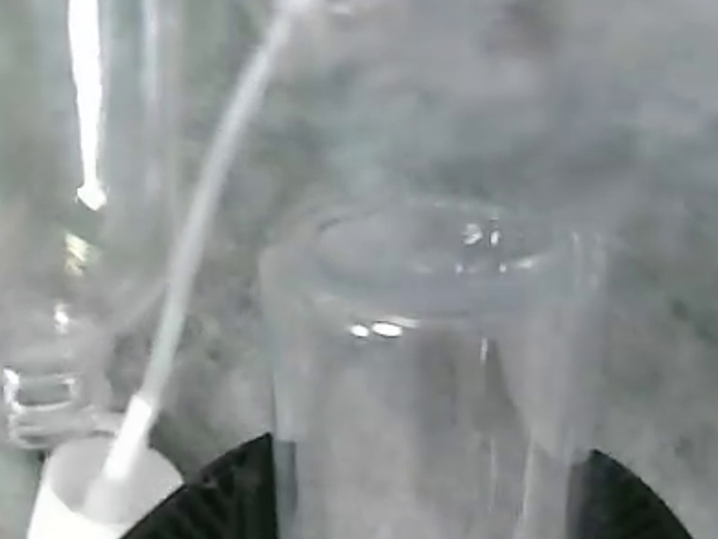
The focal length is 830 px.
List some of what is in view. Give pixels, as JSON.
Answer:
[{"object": "clear bottle", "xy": [429, 357]}]

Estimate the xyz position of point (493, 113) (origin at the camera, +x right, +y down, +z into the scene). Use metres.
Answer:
(0.021, -0.025, 0.134)

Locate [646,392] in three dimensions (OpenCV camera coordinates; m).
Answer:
(0.052, 0.022, 0.148)

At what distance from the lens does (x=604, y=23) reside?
0.13 meters

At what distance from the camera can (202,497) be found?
11.3 centimetres

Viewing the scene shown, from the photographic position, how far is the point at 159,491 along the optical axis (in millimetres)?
142

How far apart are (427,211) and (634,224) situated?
35mm

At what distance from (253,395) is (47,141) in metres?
0.05

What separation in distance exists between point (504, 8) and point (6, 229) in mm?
87

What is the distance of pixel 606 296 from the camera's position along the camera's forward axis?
0.14 m

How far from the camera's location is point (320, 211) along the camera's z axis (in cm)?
14.0

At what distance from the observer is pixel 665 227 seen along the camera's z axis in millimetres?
139

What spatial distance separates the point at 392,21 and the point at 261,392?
0.217 ft

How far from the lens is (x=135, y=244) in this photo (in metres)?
0.14

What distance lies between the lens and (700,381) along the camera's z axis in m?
0.15
